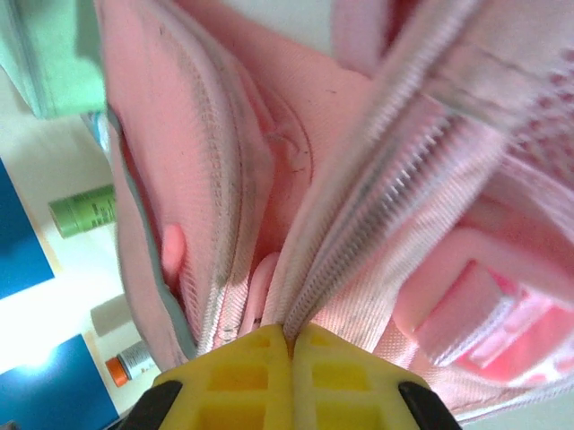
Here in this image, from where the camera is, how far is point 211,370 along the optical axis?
0.07 metres

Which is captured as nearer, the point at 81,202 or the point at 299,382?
the point at 299,382

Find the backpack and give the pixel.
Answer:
(224,179)

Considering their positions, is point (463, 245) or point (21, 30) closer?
point (463, 245)

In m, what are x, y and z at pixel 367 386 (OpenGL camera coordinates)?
(0.015, -0.032, -0.065)

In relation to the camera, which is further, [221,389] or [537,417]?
[537,417]

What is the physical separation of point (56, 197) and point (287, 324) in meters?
0.63

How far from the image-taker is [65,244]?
1.994 feet

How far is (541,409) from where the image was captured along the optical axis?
15.9 centimetres

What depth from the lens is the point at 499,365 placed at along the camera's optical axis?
91 millimetres

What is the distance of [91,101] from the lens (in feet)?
1.29

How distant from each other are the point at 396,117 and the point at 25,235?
2.184ft

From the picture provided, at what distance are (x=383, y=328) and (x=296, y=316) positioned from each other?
2.7 centimetres

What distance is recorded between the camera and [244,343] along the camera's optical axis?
7.9 cm

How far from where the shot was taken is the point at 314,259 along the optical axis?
0.08 metres

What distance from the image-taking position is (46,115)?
370 millimetres

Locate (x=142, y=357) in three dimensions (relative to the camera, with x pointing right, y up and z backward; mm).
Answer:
(-254, -259, -625)

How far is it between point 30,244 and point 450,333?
66.8cm
